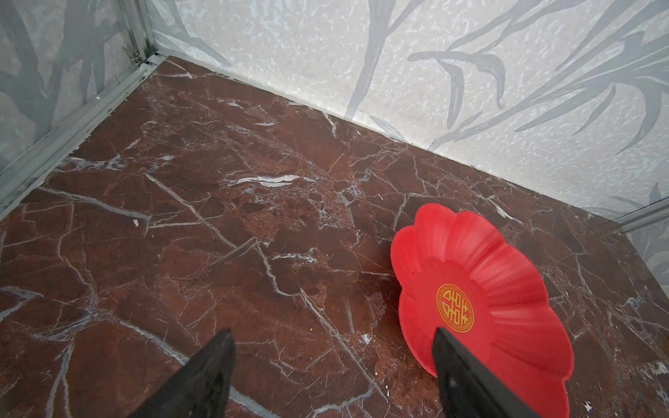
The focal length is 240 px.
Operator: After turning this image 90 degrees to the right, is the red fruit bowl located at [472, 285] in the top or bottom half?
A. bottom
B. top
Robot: A
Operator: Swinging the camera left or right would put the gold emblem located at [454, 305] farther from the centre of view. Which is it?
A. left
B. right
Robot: A
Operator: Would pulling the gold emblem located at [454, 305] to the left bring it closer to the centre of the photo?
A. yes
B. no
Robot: A
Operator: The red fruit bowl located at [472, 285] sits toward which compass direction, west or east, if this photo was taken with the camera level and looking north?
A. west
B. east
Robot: B
